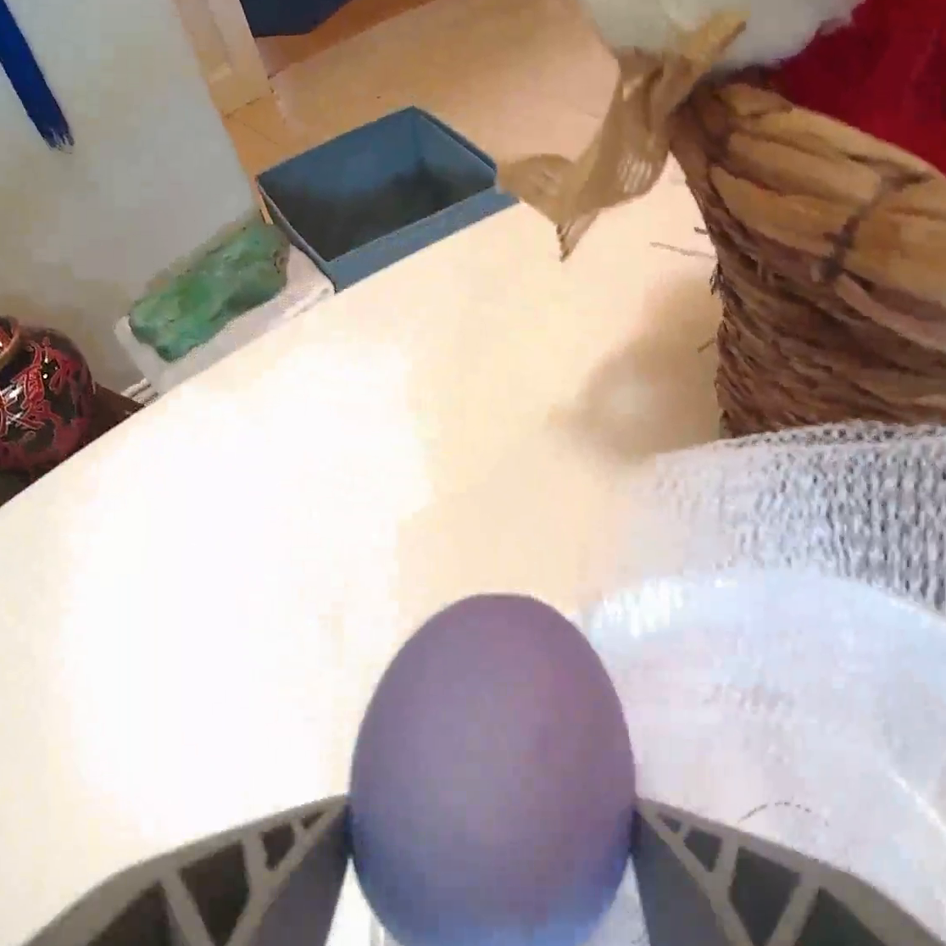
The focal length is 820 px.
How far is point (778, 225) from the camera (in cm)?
14.9
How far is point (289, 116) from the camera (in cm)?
229.5
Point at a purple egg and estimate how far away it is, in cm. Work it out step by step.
Position in the image: (489, 765)
Opposite edges: (350, 787), (634, 787)
Size in pixels = 634 - 350 = 284 px
Actual size ≈ 4.3 cm
Depth = focal length * actual size / size in pixels = 820 * 4.3 / 284 = 12.4 cm
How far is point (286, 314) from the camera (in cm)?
115.3
